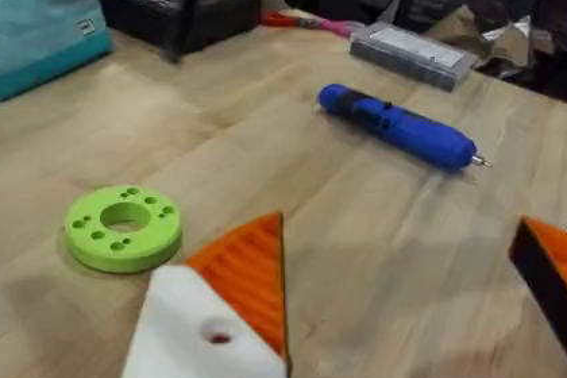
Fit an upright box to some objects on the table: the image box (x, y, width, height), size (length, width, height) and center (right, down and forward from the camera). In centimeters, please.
green round disc: [65, 186, 117, 87]; [8.3, 7.9, 2.1]; [-12.5, 3.5, 38.5] cm

